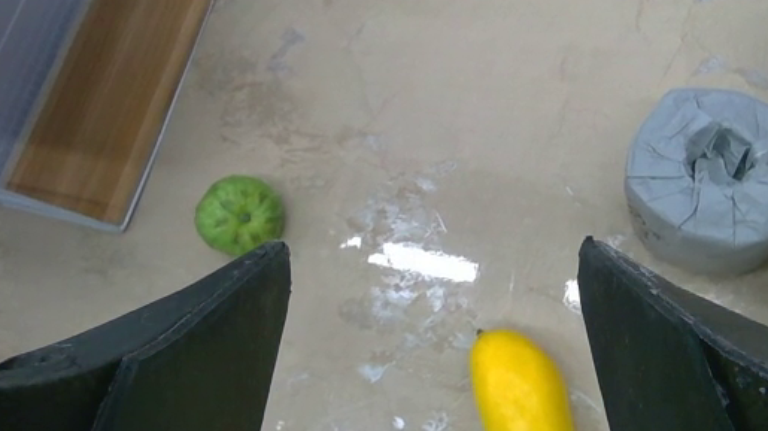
Operator: Between the claim that the green fruit at column 240, row 215 is further left than the yellow mango and the claim that the yellow mango is further left than the green fruit at column 240, row 215, which is correct, the first claim or the second claim?
Robot: The first claim.
Operator: After img = np.fliplr(img), which side of the green fruit at column 240, row 215 is the yellow mango on, right or left?
Robot: Left.
Operator: If someone viewed this photo upside down, would the yellow mango look lower than the green fruit at column 240, row 215 to them?
Robot: No.
